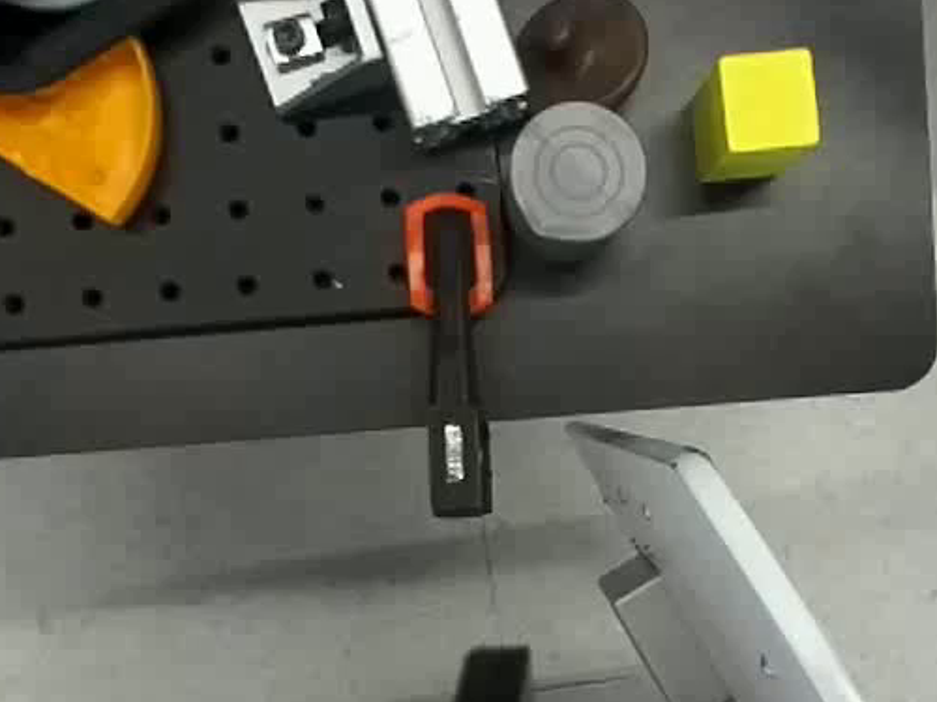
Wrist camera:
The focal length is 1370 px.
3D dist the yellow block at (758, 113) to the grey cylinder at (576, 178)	6.2 cm.
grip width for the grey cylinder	4.3 cm.
